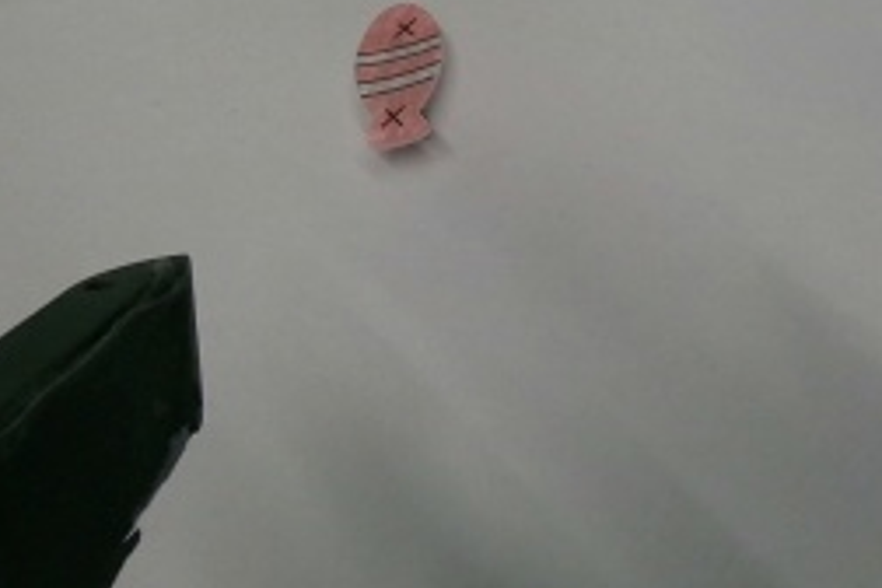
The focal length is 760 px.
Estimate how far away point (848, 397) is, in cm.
13.8
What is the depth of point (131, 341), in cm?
6.4
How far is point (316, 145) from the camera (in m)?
0.189
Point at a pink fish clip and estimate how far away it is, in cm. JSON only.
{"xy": [397, 64], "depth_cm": 19.6}
